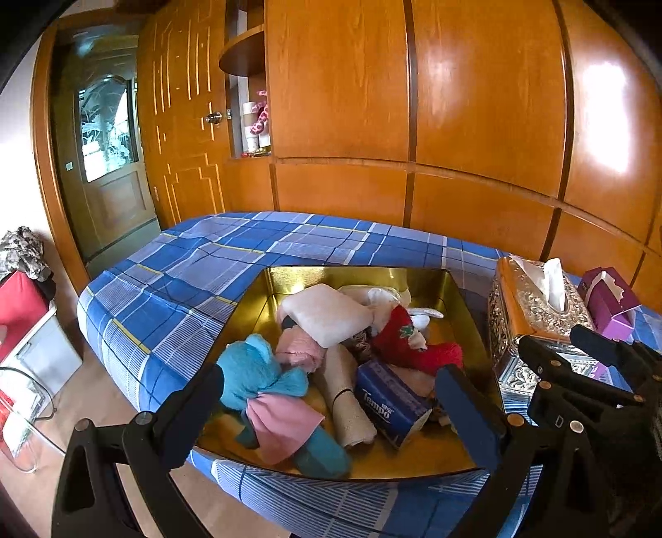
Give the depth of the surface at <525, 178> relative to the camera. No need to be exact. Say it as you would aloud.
Forty centimetres
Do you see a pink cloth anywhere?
Yep
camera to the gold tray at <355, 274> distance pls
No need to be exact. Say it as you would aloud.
Thirty-seven centimetres
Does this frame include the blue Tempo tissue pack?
Yep
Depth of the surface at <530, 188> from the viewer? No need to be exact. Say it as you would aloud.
Forty-one centimetres
